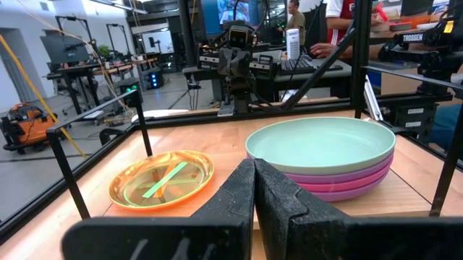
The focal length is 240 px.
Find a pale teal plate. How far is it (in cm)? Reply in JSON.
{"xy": [312, 145], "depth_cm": 38.7}
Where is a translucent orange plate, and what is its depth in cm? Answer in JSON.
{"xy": [166, 178], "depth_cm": 37.8}
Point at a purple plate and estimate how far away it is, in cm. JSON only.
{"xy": [351, 176], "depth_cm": 25.1}
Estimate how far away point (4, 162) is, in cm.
284.0
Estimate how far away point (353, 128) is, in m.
0.369
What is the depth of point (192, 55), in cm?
109.9
